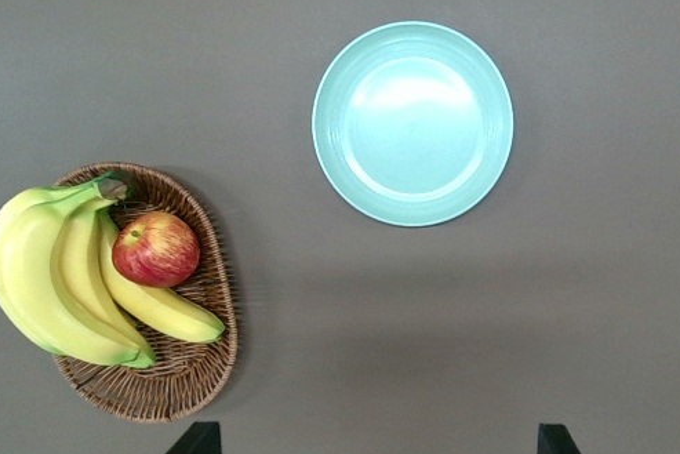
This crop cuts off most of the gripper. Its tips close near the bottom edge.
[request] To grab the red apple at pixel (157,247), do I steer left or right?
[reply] left
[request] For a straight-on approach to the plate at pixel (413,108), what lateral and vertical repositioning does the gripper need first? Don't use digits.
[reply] right: seven millimetres, up: one hundred fifty-four millimetres
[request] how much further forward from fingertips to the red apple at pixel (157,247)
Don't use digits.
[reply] three hundred thirty-eight millimetres
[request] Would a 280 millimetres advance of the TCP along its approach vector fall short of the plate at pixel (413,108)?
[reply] yes
